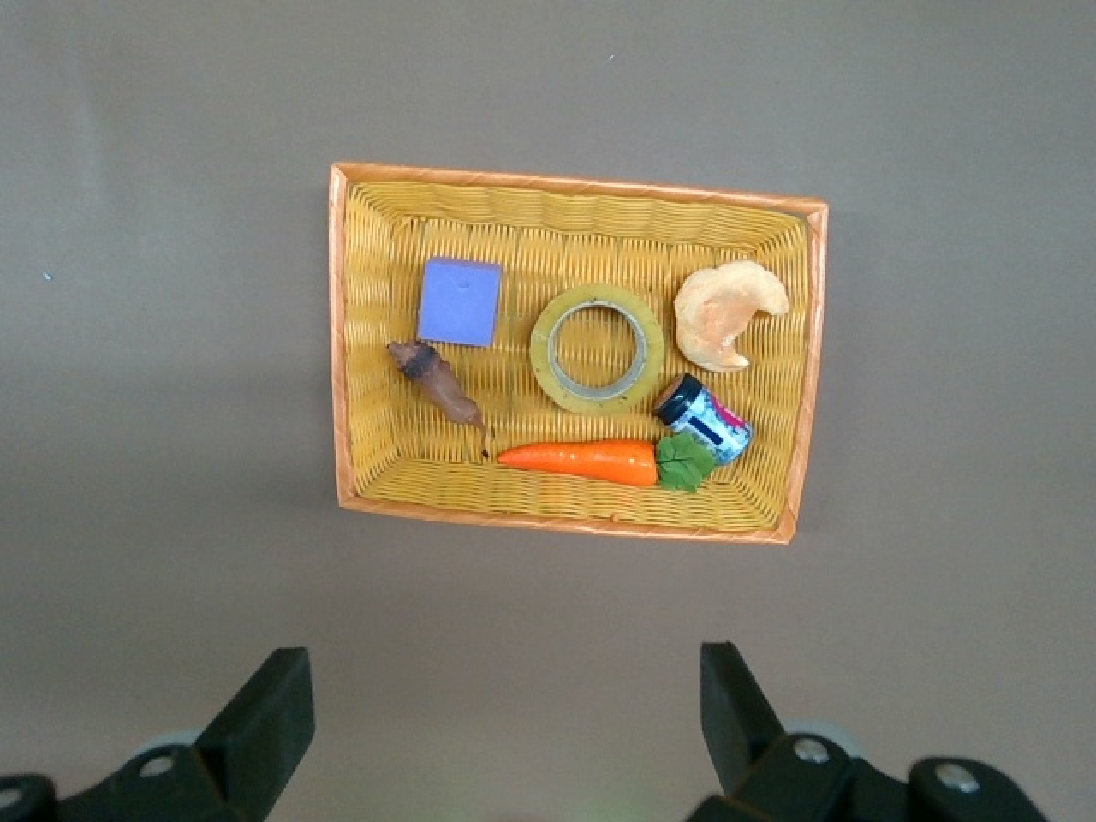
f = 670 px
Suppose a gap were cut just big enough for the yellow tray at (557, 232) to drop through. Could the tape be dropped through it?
yes

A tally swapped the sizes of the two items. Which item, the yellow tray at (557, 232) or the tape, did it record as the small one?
the yellow tray

